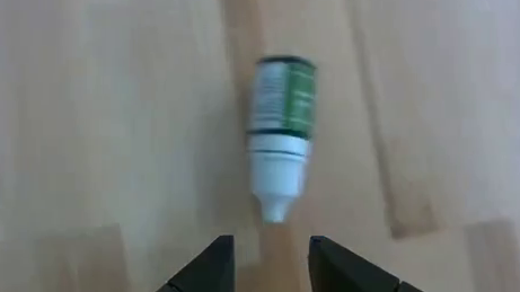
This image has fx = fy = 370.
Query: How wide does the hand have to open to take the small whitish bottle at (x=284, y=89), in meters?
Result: To fit around the small whitish bottle at (x=284, y=89), the fingers should spread 0.017 m.
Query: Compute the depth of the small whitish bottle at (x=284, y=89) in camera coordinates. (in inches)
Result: Seen from the camera, the small whitish bottle at (x=284, y=89) lies at a depth of 4.1 in.
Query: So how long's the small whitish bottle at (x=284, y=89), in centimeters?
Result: The longest measurement of the small whitish bottle at (x=284, y=89) is around 4.8 cm.
